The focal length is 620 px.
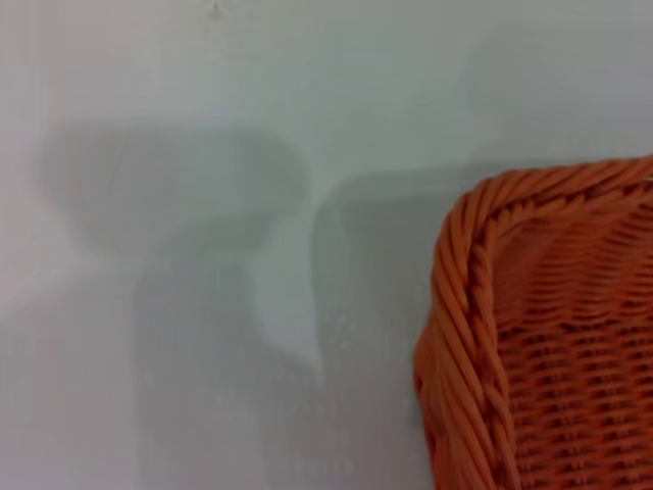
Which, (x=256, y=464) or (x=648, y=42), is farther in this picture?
(x=648, y=42)

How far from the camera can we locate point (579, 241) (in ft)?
0.733

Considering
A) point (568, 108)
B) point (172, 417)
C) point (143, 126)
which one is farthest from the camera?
point (568, 108)

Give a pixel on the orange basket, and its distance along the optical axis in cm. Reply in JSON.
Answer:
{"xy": [540, 336], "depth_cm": 25.7}

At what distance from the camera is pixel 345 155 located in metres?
0.274

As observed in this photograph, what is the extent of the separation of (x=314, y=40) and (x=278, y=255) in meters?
0.104

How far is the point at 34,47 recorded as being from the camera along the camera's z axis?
260 mm

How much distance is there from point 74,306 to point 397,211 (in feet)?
0.448

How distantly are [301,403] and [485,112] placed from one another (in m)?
0.159

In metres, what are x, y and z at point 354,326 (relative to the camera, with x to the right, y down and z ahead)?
(0.014, 0.032, 0.254)

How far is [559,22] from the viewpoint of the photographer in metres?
0.316

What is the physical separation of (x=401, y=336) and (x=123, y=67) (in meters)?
0.163

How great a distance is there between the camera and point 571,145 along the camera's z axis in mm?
298

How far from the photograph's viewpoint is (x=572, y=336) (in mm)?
257

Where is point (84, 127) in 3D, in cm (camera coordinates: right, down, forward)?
(-9.6, -4.9, 25.5)

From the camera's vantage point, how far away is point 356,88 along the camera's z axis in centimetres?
28.4

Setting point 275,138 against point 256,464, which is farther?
point 275,138

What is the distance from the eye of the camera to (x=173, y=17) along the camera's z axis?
0.276 metres
